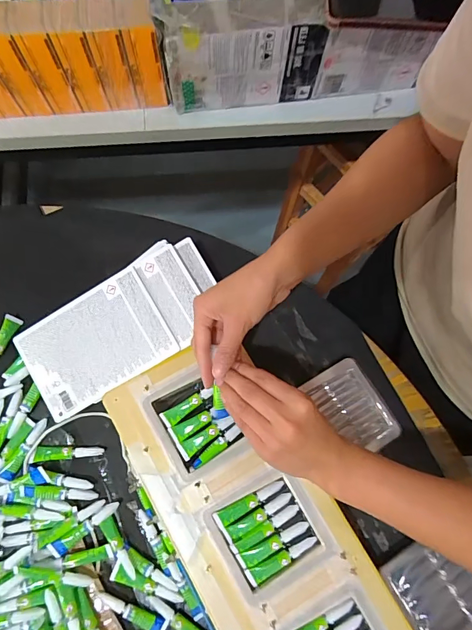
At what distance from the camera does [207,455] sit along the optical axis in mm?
401

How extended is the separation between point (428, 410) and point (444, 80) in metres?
0.35

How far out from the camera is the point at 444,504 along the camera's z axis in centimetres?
31.2

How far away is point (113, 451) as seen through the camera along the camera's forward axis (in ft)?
1.43

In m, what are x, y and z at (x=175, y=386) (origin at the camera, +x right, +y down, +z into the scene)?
(-0.069, 0.083, 0.424)

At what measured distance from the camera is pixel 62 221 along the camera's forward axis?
51.1 centimetres

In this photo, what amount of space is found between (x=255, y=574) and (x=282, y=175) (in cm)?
128.4

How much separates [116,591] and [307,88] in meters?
0.66

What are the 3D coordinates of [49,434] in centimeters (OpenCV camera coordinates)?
(-21.8, 14.2, 42.7)

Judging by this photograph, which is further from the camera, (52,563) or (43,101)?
(43,101)

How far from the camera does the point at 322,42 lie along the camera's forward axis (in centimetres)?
48.1

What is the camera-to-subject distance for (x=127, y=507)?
1.370 ft

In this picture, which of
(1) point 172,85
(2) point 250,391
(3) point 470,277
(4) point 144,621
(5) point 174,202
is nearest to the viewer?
(3) point 470,277

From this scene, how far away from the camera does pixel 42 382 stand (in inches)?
17.16

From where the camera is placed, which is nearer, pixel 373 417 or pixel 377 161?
pixel 377 161

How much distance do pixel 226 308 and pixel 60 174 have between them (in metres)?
1.03

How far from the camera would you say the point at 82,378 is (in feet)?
1.41

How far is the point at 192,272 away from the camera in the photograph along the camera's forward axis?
46.3 centimetres

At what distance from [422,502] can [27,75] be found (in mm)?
629

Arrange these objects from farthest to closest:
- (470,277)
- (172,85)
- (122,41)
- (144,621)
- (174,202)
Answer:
(174,202), (172,85), (122,41), (144,621), (470,277)

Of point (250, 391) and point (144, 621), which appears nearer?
point (250, 391)

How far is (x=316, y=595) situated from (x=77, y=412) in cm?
32.1

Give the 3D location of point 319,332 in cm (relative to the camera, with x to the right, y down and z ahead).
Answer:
(10.2, 2.5, 48.4)
